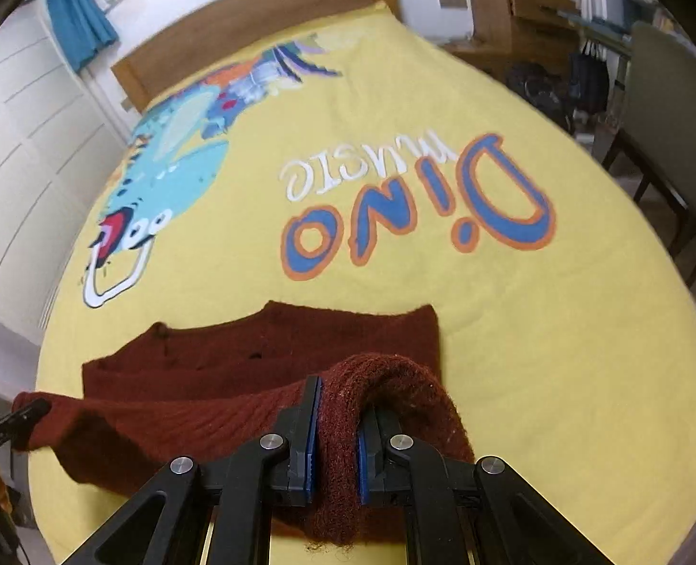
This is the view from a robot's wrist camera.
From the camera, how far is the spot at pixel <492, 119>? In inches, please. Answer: Approximately 18.5 inches.
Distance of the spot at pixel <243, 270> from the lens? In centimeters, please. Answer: Approximately 37.6 centimeters.
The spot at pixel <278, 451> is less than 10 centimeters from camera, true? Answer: Yes.
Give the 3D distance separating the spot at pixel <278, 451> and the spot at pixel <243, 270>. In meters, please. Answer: Approximately 0.337 meters.
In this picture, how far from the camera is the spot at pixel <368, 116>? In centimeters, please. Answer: Approximately 54.5 centimeters.
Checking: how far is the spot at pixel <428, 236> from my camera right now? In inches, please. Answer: Approximately 13.1 inches.
